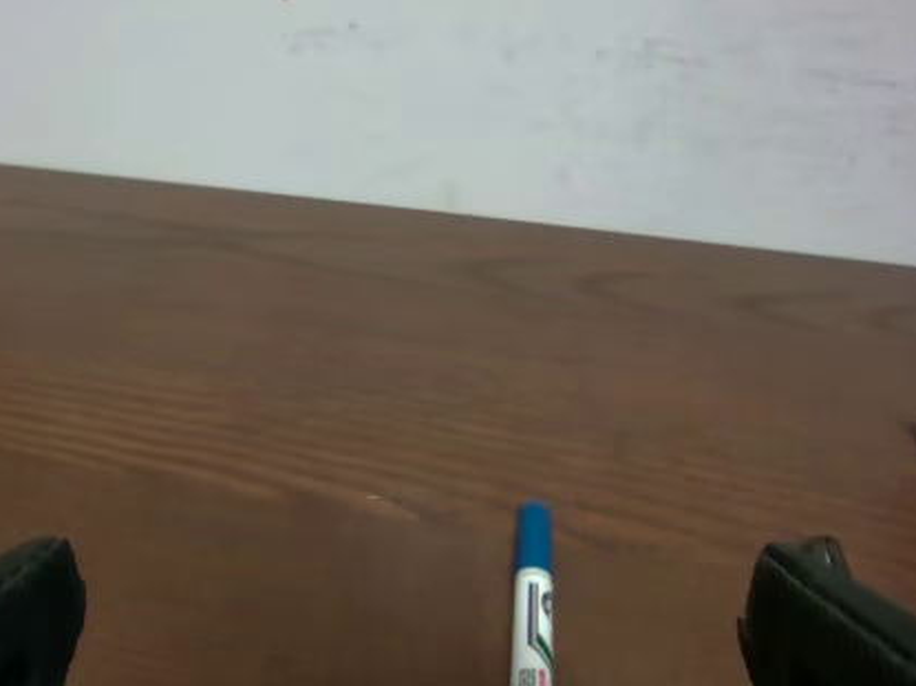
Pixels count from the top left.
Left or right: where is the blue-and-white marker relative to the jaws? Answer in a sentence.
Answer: That's right.
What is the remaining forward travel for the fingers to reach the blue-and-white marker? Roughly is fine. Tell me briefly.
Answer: 10 cm along the approach axis.
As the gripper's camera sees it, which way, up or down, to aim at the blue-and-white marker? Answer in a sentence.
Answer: Go down.
